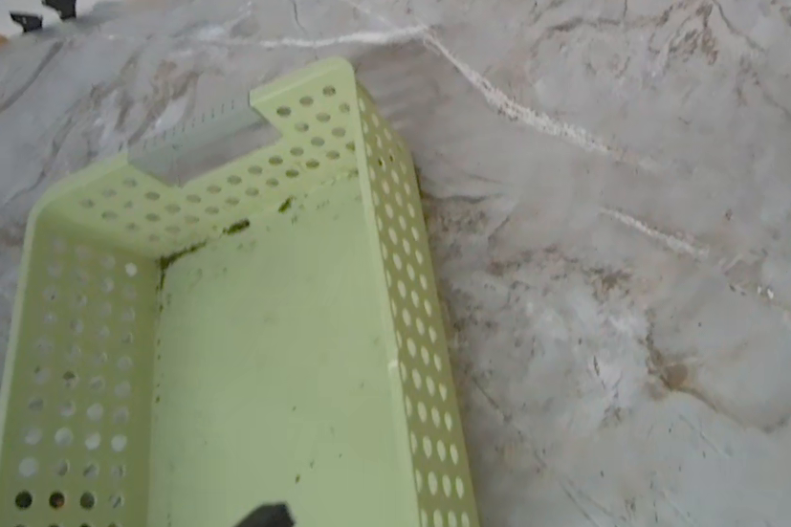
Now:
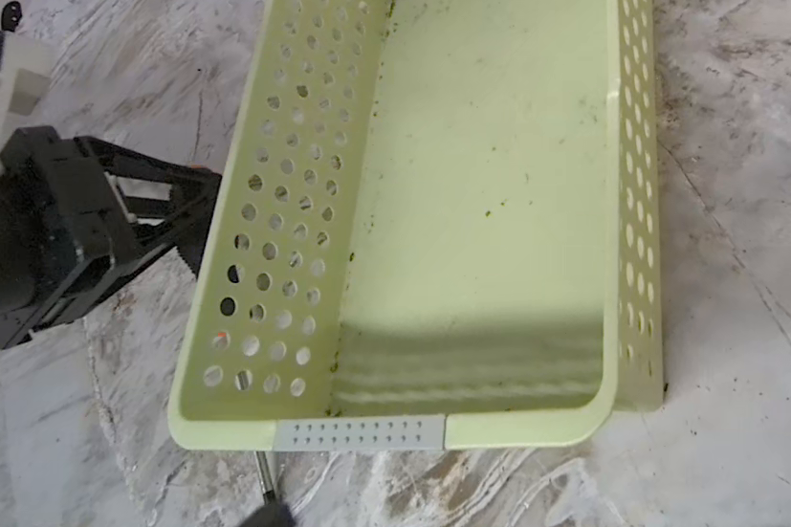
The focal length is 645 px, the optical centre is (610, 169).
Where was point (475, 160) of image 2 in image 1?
[276, 424]
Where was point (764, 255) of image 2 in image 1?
[561, 450]
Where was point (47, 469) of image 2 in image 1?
out of view
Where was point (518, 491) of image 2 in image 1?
out of view
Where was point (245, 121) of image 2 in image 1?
out of view
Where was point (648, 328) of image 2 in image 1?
out of view
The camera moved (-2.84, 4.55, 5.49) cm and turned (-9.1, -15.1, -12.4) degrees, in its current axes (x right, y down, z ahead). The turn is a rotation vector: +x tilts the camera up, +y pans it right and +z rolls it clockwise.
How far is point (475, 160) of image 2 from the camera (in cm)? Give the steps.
Same point in image 1: (276, 424)
Lens distortion: small, but non-square pixels can throw off triangulation
Estimated depth ≈ 36.5 cm
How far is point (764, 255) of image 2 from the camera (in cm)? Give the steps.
Same point in image 1: (561, 450)
Lens distortion: small, but non-square pixels can throw off triangulation
Estimated depth ≈ 28.7 cm
